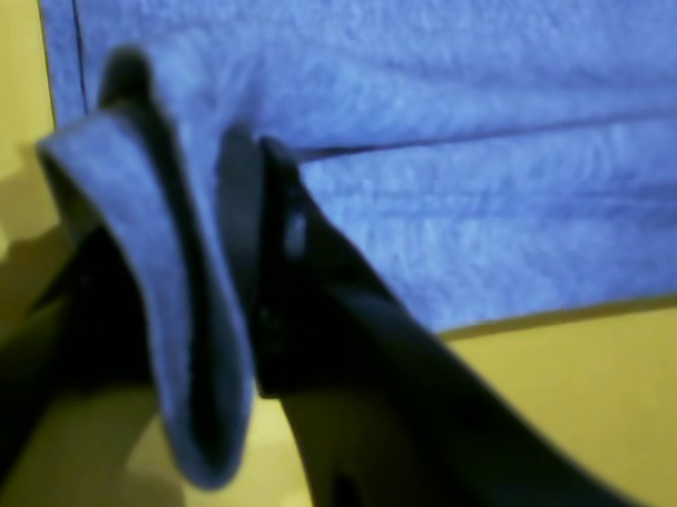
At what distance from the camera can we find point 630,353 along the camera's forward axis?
22.7 centimetres

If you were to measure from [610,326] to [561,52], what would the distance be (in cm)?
9.8

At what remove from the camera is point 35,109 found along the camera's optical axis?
14.6 centimetres

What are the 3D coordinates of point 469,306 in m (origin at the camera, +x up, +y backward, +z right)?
(-0.015, -0.191, 0.037)

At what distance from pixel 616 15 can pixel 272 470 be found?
0.685 ft

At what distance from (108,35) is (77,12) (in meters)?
0.011

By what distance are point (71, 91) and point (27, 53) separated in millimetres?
15

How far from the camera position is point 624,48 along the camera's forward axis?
249 mm

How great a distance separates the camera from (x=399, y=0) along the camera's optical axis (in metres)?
0.204

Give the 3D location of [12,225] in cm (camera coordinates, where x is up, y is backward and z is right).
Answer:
(0.7, -13.8, -8.1)

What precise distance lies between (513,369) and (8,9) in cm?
18.1

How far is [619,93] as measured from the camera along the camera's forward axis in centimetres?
24.4

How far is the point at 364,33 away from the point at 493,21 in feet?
0.170

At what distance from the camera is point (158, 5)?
0.166m

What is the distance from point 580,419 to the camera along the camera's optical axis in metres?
0.215

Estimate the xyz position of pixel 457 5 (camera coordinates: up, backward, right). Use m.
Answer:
(0.085, -0.215, 0.039)

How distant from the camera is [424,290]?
184 mm

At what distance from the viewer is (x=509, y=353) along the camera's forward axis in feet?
0.661
